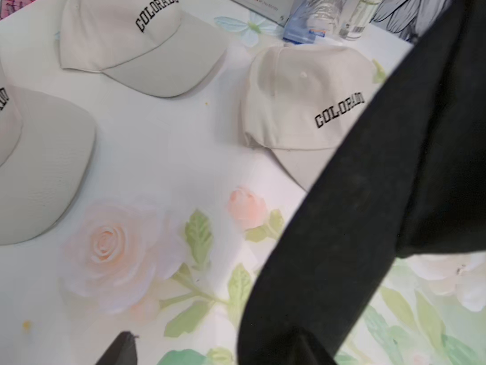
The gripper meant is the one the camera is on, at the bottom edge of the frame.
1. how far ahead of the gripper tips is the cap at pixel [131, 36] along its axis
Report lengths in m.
0.379 m
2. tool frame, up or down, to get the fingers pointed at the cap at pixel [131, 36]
Up
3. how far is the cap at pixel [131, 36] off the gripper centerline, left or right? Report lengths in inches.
Left by 4.6 in
